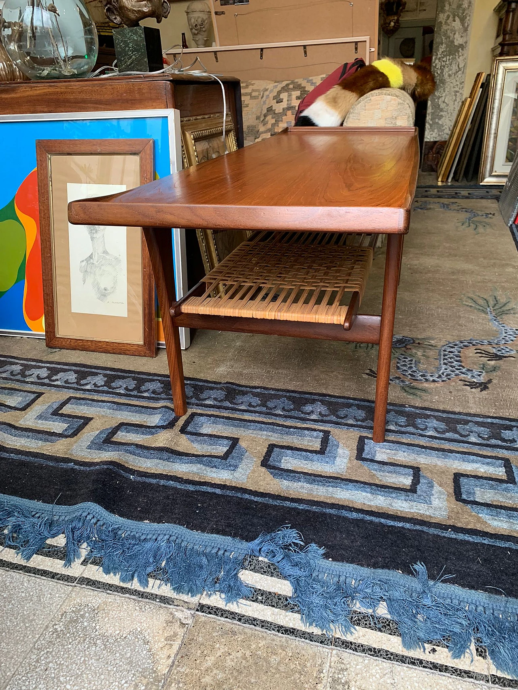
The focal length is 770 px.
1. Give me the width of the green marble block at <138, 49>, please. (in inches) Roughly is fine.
4 inches
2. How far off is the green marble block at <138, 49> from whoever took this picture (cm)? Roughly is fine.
158 centimetres
